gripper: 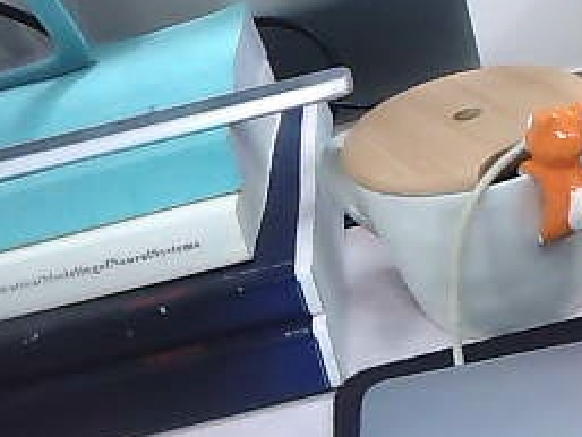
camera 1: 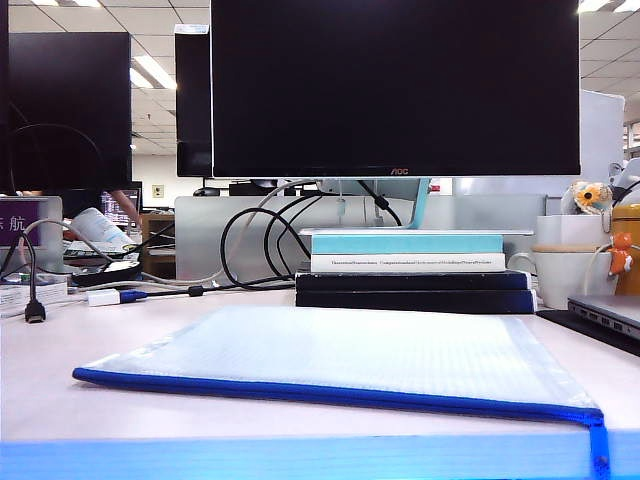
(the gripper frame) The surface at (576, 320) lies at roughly 15.3 inches from the camera.
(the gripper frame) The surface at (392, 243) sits 15.6 inches from the camera.
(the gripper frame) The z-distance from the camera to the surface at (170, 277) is 16.5 inches.
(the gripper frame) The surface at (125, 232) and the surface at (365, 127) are 4.1 inches apart.
